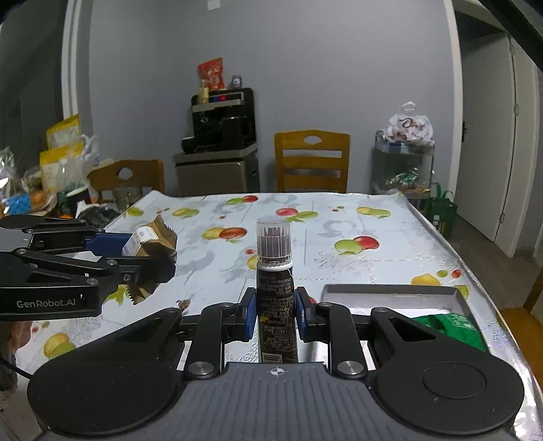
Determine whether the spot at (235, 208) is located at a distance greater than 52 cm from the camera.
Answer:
yes
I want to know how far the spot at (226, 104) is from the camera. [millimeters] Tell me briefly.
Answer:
The z-distance from the camera to the spot at (226, 104) is 1300 mm.
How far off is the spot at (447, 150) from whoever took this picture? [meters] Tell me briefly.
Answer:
The camera sees the spot at (447, 150) at a depth of 1.33 m.
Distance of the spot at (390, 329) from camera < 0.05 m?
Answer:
no
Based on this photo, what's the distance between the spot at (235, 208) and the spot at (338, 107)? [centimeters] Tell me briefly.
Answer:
The spot at (235, 208) and the spot at (338, 107) are 105 cm apart.
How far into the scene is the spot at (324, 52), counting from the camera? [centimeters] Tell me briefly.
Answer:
Relative to the camera, the spot at (324, 52) sits at a depth of 120 cm.
